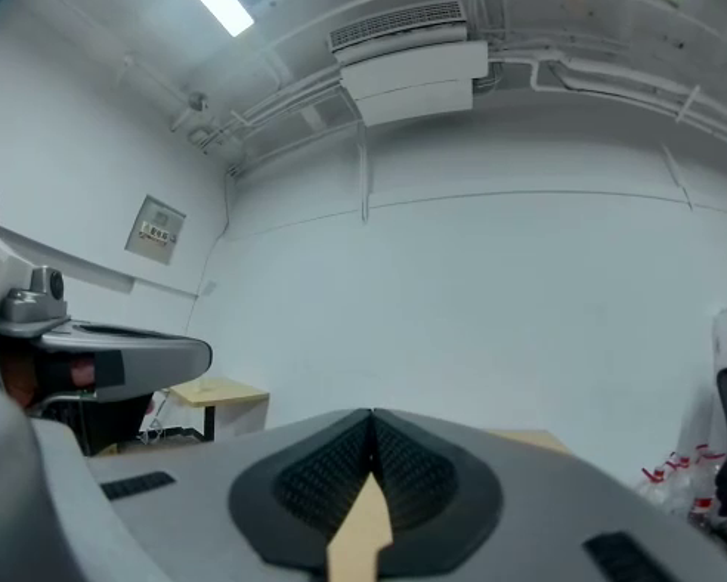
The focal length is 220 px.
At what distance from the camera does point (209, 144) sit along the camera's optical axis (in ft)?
5.400

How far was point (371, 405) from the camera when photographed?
1.051m

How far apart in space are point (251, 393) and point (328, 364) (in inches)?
21.40

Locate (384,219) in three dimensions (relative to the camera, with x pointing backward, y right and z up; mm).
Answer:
(-1292, 125, 425)

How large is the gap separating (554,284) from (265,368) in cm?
172.3

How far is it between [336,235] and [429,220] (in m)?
0.581

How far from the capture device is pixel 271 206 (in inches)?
69.72

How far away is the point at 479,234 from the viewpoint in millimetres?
1050

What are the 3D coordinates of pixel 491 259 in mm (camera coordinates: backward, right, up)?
(-997, 622, 160)

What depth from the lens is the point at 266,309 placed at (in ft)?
4.901

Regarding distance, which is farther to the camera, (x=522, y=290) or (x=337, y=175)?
(x=337, y=175)

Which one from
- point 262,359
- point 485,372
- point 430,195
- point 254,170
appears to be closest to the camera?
point 485,372

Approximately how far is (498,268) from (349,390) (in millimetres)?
978

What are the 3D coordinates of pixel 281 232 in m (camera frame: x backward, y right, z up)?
(-1.626, -0.620, 0.444)

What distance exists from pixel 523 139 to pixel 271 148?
205.3 centimetres

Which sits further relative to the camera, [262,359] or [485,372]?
[262,359]

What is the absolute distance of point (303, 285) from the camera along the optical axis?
1405 millimetres

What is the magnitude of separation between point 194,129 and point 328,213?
1563mm

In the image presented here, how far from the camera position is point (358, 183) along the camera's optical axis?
144.7cm

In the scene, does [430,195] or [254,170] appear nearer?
[430,195]

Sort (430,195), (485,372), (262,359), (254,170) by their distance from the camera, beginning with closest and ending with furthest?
(485,372)
(430,195)
(262,359)
(254,170)

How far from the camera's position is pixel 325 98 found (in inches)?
53.26

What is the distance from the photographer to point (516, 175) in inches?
41.04
